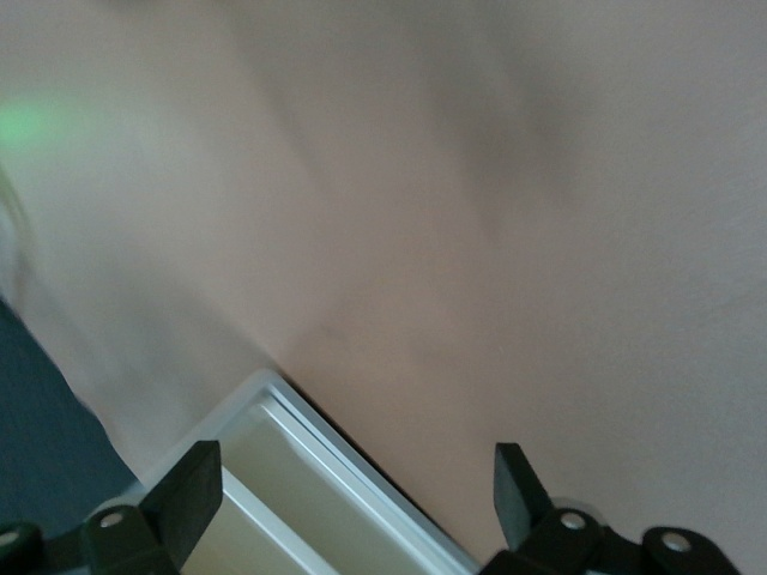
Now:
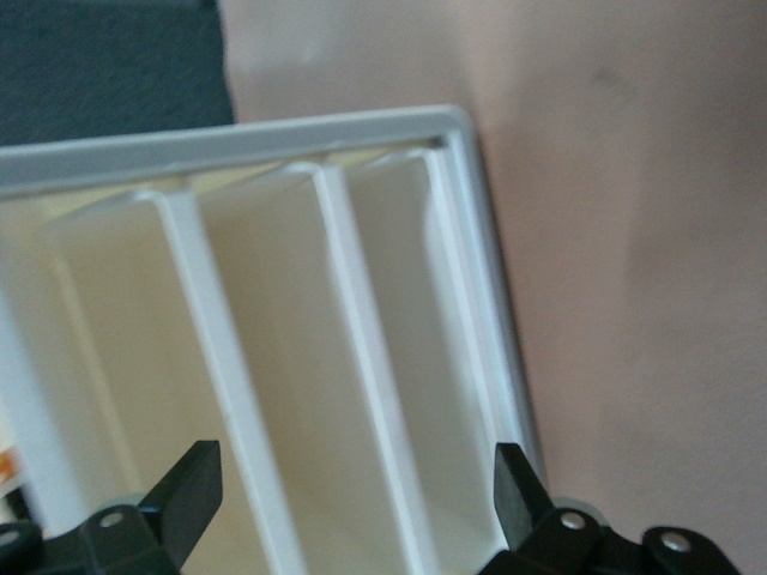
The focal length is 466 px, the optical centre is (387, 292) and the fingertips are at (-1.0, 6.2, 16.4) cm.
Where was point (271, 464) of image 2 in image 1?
out of view
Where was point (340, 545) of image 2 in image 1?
out of view
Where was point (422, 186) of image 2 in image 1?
[274, 425]
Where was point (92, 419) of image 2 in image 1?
out of view
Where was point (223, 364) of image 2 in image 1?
out of view
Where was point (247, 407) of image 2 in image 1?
out of view
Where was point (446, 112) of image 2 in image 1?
[258, 374]
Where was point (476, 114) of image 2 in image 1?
[277, 367]
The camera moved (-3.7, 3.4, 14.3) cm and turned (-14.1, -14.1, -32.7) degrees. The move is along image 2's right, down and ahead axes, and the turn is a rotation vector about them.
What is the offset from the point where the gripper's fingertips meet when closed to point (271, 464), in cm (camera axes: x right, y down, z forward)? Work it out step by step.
In image 1: out of view, so can't triangulate
Estimated depth: about 19.0 cm
Right of the camera = (x - centre x) * depth / focal length = (271 - 387) * 19.0 / 466 = -4.7 cm
Down from the camera = (y - centre y) * depth / focal length = (464 - 292) * 19.0 / 466 = 7.0 cm
From the fingertips = (right, down, depth) - fingertips = (-4.7, 7.0, 19.0) - (-1.0, 6.2, 16.4) = (-3.7, 0.8, 2.6) cm
Would the fingertips close on that exact spot? no
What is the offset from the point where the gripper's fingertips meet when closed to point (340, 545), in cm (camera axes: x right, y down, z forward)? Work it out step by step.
In image 1: out of view, so can't triangulate
Estimated depth: about 34.4 cm
Right of the camera: about -3.5 cm
Down from the camera: about 18.9 cm
From the fingertips = (right, down, depth) - fingertips = (-3.5, 18.9, 34.4) - (-1.0, 6.2, 16.4) = (-2.5, 12.7, 18.0) cm
Would the fingertips close on that exact spot? no
